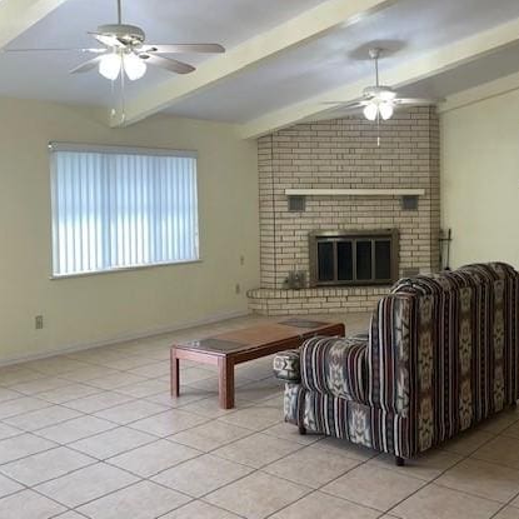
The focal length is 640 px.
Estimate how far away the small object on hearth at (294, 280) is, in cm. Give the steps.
Edges: (282, 283), (307, 282)
Physical size ≈ 30.7 cm
Size in the image = √((307 − 282)² + (283 − 282)²) = 25 px
Depth = focal length × physical size ÷ size in the image = 640 × 30.7 ÷ 25 = 785.9 cm
